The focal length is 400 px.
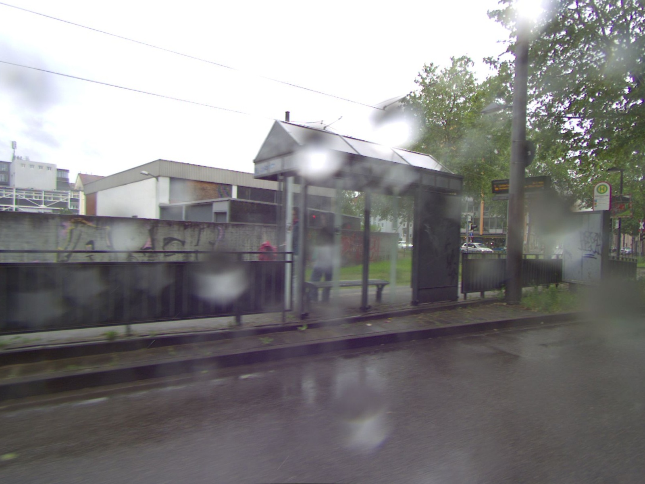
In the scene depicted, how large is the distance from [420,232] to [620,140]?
49.9 ft

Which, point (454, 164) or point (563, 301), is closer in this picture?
point (563, 301)

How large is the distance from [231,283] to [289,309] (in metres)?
1.14

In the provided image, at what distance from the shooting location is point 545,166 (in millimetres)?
56477

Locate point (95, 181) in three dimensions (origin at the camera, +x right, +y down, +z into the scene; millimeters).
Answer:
(-16177, -4126, 27593)

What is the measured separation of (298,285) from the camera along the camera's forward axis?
245 inches

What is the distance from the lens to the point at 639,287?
1281cm

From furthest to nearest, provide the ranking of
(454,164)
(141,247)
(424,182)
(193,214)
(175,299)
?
1. (454,164)
2. (193,214)
3. (141,247)
4. (424,182)
5. (175,299)

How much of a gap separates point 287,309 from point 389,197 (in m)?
2.77

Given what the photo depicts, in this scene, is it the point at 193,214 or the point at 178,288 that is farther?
the point at 193,214

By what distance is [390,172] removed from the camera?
7.26 m

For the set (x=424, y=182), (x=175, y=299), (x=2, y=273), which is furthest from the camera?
(x=2, y=273)

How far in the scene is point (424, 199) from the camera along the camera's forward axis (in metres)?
7.97

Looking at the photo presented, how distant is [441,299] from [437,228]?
1468 mm

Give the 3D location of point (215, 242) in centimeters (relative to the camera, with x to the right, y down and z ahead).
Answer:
(-404, 1, 1482)

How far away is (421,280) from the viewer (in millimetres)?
7970

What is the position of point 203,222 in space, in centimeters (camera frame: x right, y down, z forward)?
(-442, -71, 1447)

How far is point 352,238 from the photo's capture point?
836 inches

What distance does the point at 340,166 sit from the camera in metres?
6.55

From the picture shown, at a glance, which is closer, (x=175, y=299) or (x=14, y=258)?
(x=175, y=299)

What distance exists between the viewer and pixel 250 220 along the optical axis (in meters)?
16.1

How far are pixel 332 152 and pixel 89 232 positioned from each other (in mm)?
9581

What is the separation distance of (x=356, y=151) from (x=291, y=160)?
1432mm
